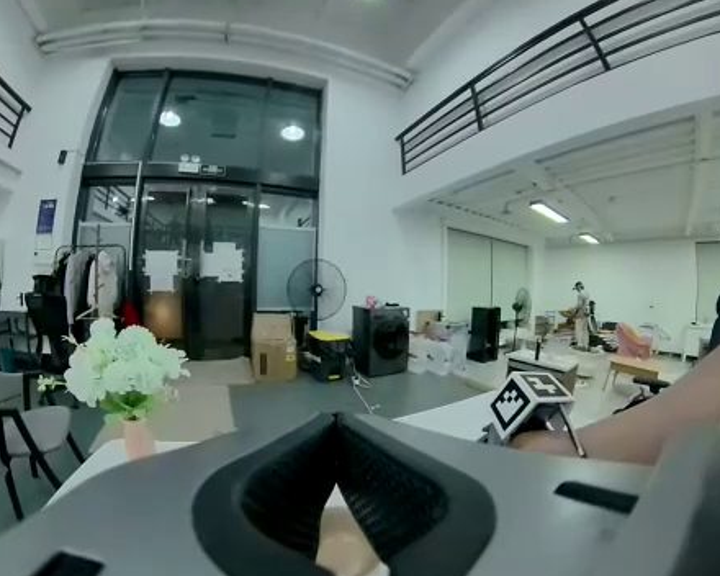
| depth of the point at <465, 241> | 5.48 m |
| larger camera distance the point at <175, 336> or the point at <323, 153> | The point at <323, 153> |
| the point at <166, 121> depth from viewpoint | 2.88 m |
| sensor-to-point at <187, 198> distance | 3.06 m |
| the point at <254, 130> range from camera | 3.56 m |
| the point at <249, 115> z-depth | 3.51 m |
